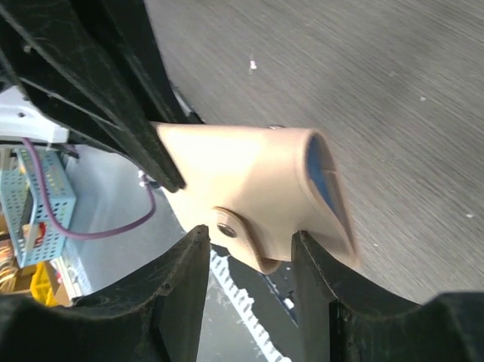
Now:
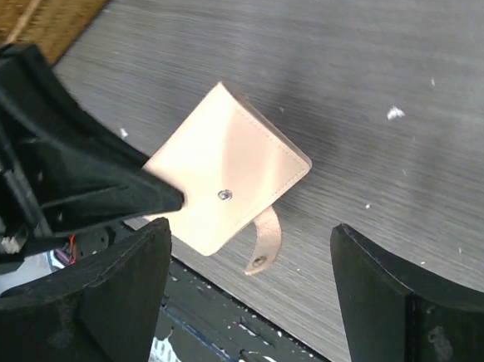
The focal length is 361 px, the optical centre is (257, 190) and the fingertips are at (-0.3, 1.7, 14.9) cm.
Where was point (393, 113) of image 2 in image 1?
out of view
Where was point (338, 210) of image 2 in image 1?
[440, 209]
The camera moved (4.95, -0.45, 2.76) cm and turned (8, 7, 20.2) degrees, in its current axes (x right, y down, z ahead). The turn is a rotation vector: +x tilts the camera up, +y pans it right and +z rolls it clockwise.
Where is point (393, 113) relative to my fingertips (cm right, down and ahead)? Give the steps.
Same point in image 1: out of view, so can't triangulate
Depth by eye ≈ 22.7 cm
Right of the camera = (x − centre x) × depth / focal length = (393 − 257) × 22.7 / 361 = 8.6 cm
Down from the camera = (y − centre y) × depth / focal length = (113 − 190) × 22.7 / 361 = -4.8 cm
From the fingertips = (right, down, depth) − fingertips = (8.6, -4.8, 22.7) − (-0.3, 1.7, 14.9) = (8.9, -6.5, 7.8) cm
If I closed now, would that point be between the fingertips? no
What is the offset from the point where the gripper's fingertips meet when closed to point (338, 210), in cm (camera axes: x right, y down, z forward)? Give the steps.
Same point in image 1: (440, 209)
Lens distortion: small
Without the rotation = (440, 209) rotated by (-8, -7, -20.2) degrees = (393, 203)
Shift in x = 393 − 338 = 55 px
Pixels from centre = 393 − 257 = 136 px
Depth = (focal length × move right − pixels from centre × move ahead) / shift = (361 × 4.95 − 136 × 2.76) / 55 = (1786.95 − 375.36) / 55 = 1411.59 / 55 = 25.7 cm
Right of the camera = (x − centre x) × depth / focal length = (338 − 257) × 25.7 / 361 = 5.8 cm
Down from the camera = (y − centre y) × depth / focal length = (210 − 190) × 25.7 / 361 = 1.4 cm
From the fingertips = (right, down, depth) − fingertips = (5.8, 1.4, 25.7) − (-0.3, 1.7, 14.9) = (6.1, -0.3, 10.8) cm
If I closed now, would that point be between the fingertips? no
